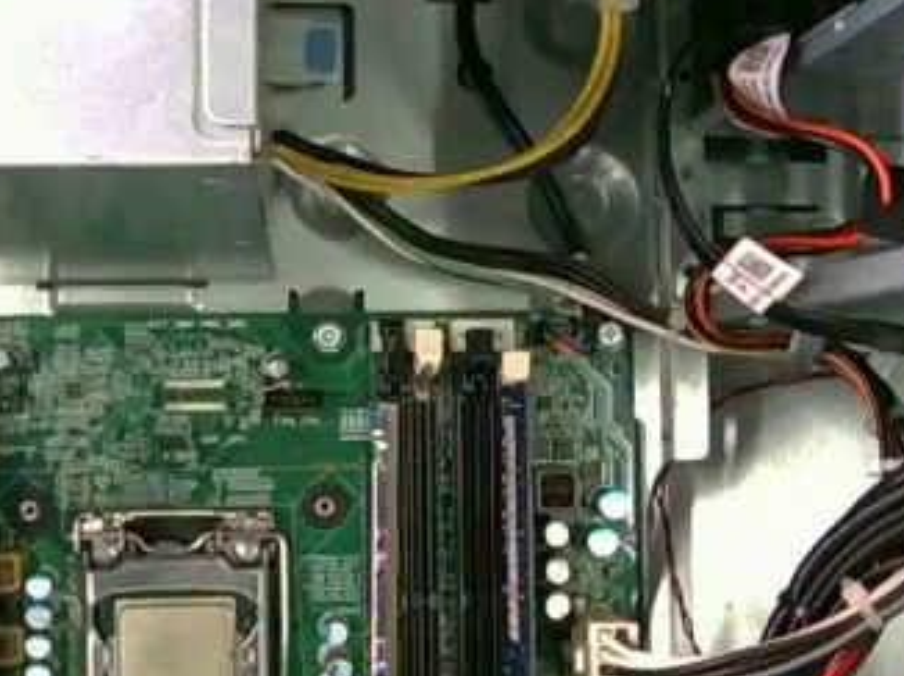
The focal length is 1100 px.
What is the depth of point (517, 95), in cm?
29.8
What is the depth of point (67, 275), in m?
0.273
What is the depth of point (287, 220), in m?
0.296
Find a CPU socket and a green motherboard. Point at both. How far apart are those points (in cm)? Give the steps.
CPU socket: pixel (178, 585), depth ≈ 27.5 cm
Green motherboard: pixel (67, 585), depth ≈ 27.9 cm
Offset across the image ≈ 2.9 cm
Depth offset = 27.9 − 27.5 = 0.4 cm
Distance = √(offset across the image² + depth offset²) = √(2.9² + 0.4²) = 2.9 cm
